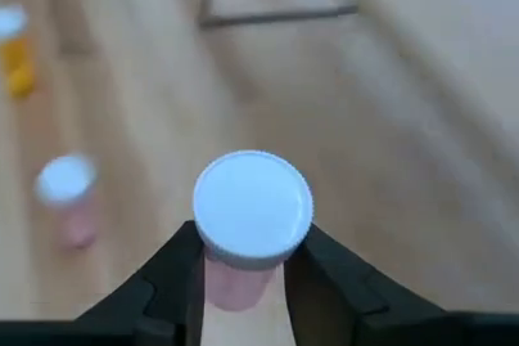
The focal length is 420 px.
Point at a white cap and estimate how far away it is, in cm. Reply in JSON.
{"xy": [252, 202], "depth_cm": 8.6}
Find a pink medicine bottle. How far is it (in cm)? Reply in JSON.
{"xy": [235, 283], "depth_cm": 9.8}
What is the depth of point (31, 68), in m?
0.33
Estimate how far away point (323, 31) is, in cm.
44.1
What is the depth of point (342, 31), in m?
0.45
